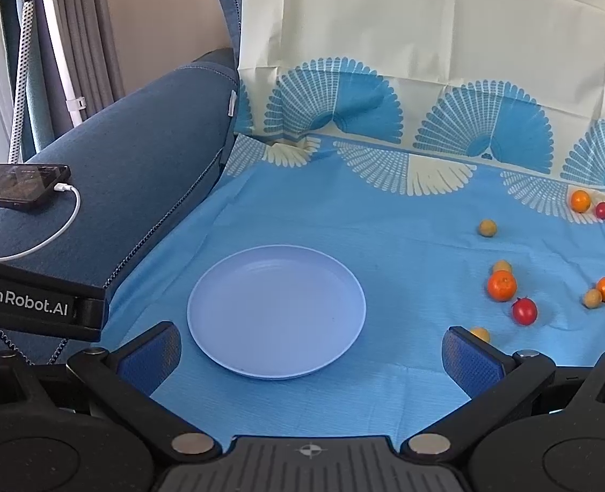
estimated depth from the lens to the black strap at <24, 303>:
120 millimetres
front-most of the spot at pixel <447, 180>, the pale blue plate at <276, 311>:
the pale blue plate at <276, 311>
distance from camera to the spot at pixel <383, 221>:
574 millimetres
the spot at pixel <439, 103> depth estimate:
644 millimetres
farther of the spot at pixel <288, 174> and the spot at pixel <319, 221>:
the spot at pixel <288, 174>
